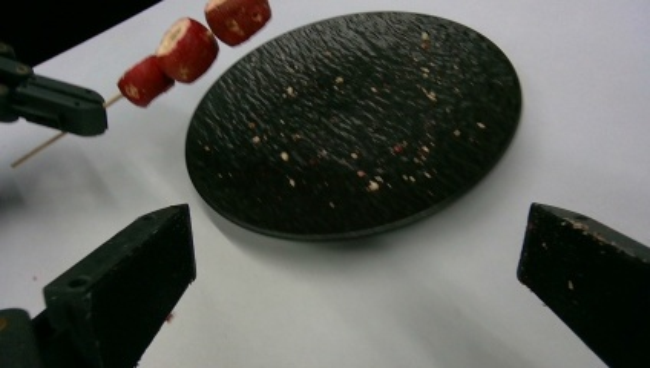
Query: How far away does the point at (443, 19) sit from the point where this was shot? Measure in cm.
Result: The camera is 23.8 cm from the point at (443, 19).
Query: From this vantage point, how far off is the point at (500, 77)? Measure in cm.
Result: 19.2 cm.
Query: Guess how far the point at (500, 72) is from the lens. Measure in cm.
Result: Around 19.4 cm.
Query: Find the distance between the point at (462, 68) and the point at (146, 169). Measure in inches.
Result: 9.2 in
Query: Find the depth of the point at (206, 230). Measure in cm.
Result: It's roughly 19.9 cm from the lens.
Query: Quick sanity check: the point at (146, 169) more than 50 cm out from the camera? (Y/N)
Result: N.
